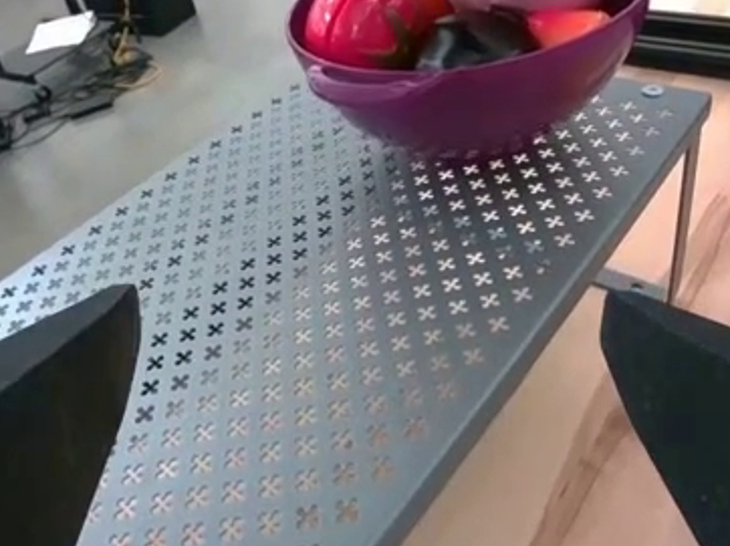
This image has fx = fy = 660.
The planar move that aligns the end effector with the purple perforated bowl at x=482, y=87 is 1.9 inches to the right and 0.6 inches up.
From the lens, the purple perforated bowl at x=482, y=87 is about 8.9 inches away.
